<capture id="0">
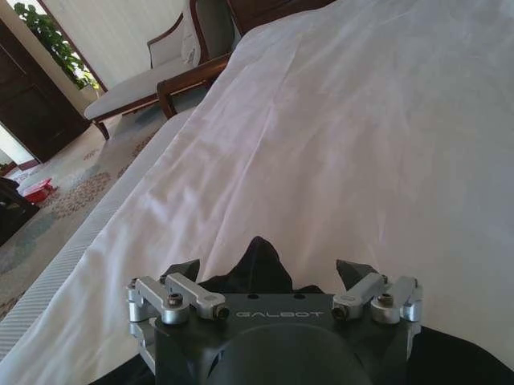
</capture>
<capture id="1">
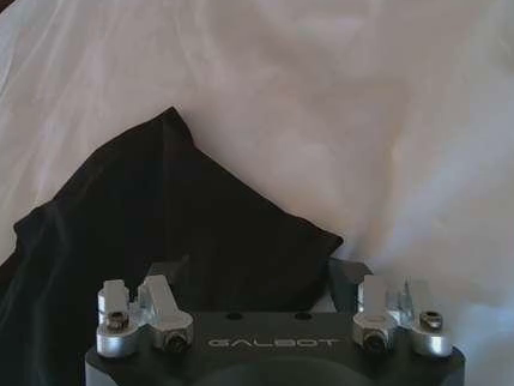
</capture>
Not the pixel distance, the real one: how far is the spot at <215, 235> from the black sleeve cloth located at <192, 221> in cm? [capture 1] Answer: 2
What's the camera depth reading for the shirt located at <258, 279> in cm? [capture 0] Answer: 27
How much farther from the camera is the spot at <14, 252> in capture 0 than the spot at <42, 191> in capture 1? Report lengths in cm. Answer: 184
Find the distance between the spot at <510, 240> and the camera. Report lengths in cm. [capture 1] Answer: 18
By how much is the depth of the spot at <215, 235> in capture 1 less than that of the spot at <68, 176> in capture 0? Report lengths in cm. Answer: 285
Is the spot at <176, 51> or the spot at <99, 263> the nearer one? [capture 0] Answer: spot at <99, 263>
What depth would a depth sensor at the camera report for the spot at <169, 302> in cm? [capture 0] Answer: 14
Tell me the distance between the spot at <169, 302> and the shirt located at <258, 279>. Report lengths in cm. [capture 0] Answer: 14
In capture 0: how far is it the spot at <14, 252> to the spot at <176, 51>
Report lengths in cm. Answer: 232
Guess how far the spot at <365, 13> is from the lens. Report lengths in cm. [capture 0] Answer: 77
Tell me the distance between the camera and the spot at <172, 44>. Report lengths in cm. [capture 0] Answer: 321
